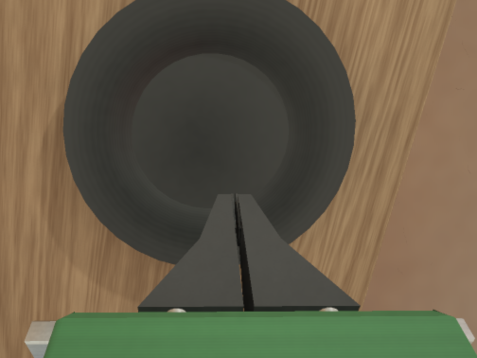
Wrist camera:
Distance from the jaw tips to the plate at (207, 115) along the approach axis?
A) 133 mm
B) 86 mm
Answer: B
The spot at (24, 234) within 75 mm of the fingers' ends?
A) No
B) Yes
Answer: A
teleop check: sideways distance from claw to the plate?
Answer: left 9 mm
